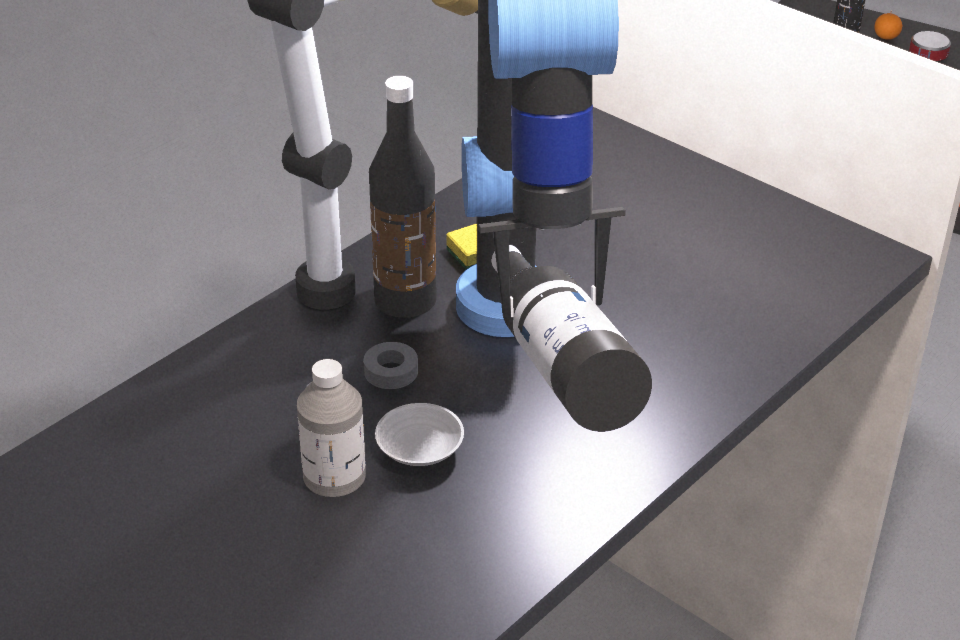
Give me the depth of the spot at <378, 427>.
a: 2.95 metres b: 0.96 metres c: 1.68 metres
=> c
From where the camera stands, is the bottle seen at <402, 212> or the spot at <773, 471> closer?
a: the bottle seen at <402, 212> b: the spot at <773, 471>
=> a
quick q: the bowl seen at <419, 434> under 1 metre from the cam?
a: No b: Yes
=> a
Answer this for the image: the spot at <623, 405> closer to the camera than the spot at <933, 168>?
a: No b: Yes
=> b
How far away from the viewer does the spot at <843, 566> sit?
a: 10.05 metres b: 2.36 metres c: 4.87 metres
=> b
What's the depth of the spot at <173, 273> in this frame?
a: 8.17 metres b: 3.43 metres c: 5.29 metres
=> b
Depth reading at the spot at <388, 118>?
a: 0.46 metres b: 1.73 metres c: 1.11 metres d: 0.71 metres
=> b
